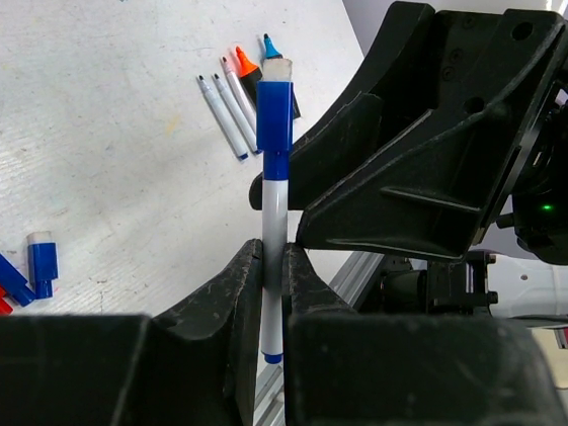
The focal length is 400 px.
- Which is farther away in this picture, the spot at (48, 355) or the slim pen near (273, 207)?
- the slim pen near (273, 207)
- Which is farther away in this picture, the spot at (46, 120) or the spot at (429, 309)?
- the spot at (429, 309)
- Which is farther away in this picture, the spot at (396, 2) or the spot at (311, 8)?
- the spot at (311, 8)
